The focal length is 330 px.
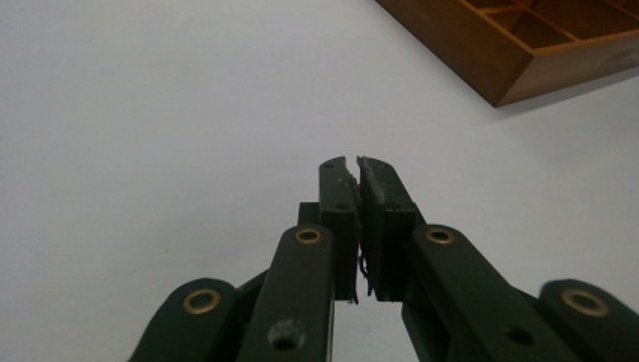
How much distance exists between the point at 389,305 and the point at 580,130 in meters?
0.249

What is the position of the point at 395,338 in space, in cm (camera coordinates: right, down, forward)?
(3.6, 7.4, 15.2)

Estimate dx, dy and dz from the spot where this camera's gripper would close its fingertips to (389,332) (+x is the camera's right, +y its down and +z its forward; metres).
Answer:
(0.023, 0.069, 0.042)

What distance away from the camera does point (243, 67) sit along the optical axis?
0.866 feet

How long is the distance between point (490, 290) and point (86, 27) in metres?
0.338

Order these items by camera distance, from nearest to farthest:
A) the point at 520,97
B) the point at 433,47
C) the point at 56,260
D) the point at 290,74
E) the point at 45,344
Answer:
the point at 45,344
the point at 56,260
the point at 290,74
the point at 520,97
the point at 433,47

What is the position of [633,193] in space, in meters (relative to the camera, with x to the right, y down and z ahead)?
(0.231, 0.009, 0.239)

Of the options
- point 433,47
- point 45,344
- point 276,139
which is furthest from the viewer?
point 433,47

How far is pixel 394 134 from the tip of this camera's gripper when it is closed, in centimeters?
14.1

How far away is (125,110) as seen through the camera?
0.708 ft

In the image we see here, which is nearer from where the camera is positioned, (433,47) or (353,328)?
(353,328)

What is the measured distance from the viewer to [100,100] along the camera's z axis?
0.219 meters

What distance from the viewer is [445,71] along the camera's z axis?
305 millimetres

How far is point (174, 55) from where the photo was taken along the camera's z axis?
0.261 meters

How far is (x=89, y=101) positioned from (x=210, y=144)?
8.9cm

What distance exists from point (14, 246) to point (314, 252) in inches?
6.52

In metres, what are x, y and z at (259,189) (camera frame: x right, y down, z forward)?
(-0.035, 0.005, 0.193)

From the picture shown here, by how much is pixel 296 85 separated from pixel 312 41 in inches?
2.83

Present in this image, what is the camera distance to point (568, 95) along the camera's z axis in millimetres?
315

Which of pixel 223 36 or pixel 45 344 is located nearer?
pixel 45 344

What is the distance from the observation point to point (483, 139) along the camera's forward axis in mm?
253

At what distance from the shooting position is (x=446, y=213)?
20.2 centimetres

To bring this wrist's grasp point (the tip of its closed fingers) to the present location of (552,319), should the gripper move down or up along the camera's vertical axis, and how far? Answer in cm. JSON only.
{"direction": "down", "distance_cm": 2.2}

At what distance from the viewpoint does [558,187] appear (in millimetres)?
232

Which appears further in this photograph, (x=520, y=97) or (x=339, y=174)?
(x=520, y=97)

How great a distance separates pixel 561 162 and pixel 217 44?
293mm

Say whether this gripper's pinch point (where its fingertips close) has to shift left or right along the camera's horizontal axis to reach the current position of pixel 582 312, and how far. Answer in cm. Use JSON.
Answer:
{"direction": "right", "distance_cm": 3.5}
